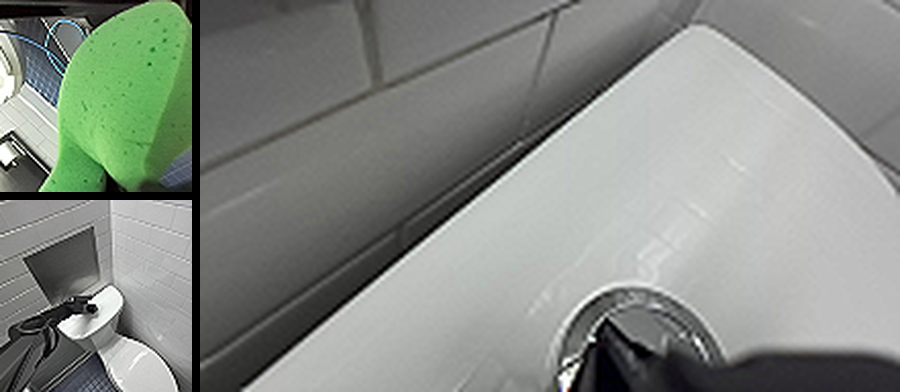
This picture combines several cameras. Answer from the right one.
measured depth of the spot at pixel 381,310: 8.5 inches
